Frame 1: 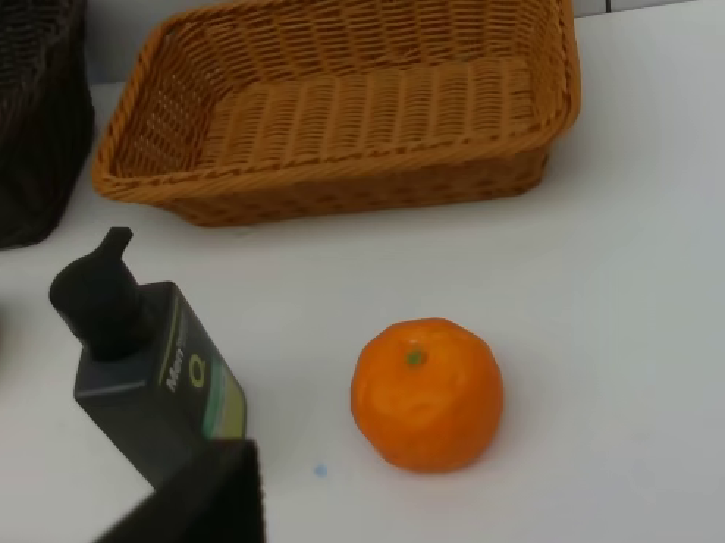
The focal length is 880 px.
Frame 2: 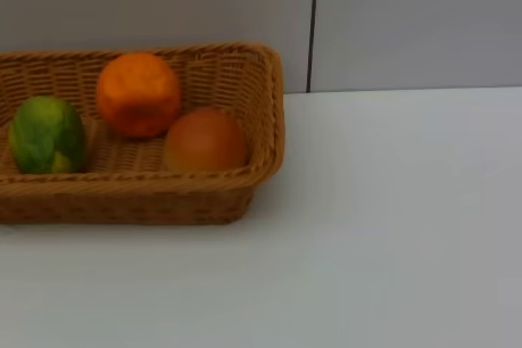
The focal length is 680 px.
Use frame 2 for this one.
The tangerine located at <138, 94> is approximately 0.073 m in width.
